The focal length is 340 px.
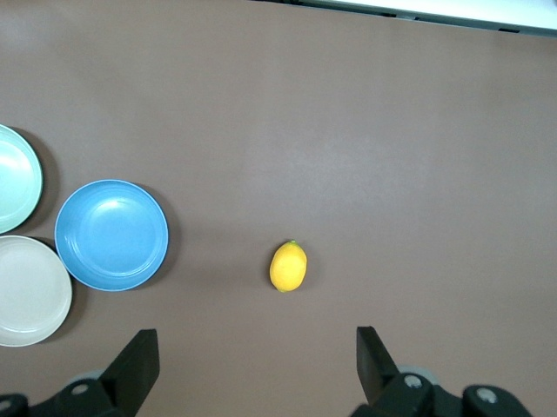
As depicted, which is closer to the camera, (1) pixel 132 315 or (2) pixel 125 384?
(2) pixel 125 384

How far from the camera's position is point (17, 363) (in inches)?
24.56

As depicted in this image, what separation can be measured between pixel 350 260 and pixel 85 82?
57.7 centimetres

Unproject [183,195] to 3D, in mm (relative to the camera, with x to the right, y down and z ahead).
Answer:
(-177, -27, 613)

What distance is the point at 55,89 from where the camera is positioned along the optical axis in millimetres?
599

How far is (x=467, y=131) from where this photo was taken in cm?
61.2

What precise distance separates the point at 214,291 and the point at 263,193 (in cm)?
20.3

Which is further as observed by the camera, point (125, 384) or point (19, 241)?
point (19, 241)

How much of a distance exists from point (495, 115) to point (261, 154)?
434mm

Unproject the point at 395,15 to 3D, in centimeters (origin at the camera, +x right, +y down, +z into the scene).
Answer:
(20.8, -35.4, 60.5)

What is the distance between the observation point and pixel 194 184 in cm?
61.2

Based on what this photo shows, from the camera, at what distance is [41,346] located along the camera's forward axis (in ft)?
2.044

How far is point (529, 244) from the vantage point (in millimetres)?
624

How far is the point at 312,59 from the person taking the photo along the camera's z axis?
60.3 centimetres

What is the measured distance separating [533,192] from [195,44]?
0.675 m

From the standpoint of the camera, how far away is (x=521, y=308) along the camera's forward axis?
2.066 ft
